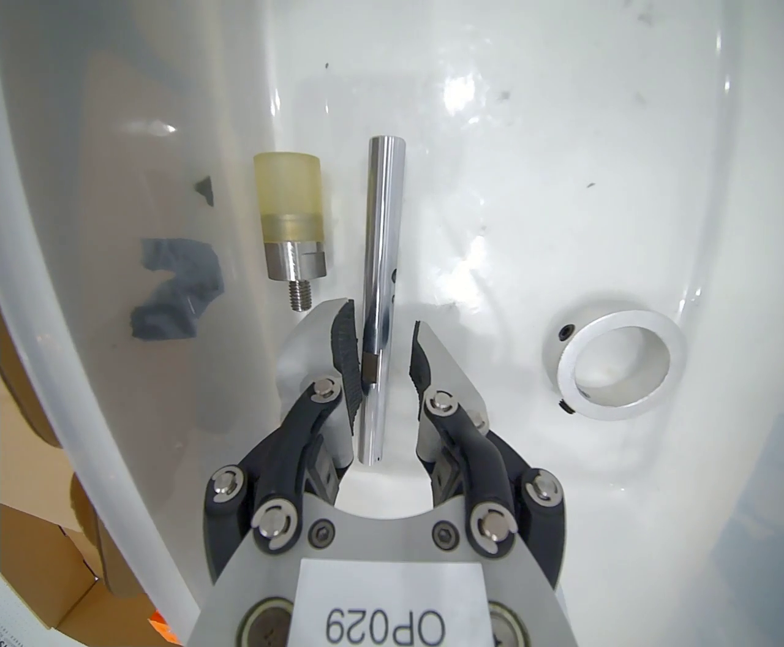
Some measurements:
I'm about to grab the steel rod. How wide is it (cm)?
Answer:
1.3 cm
What distance is the white tray from the camera at (cm)?
Answer:
11.0 cm
How far into the scene is the plug, counting from the camera (cm)?
Answer:
10.7 cm
How far does the steel rod lie from the point of view of this shot (cm)?
Answer:
11.8 cm
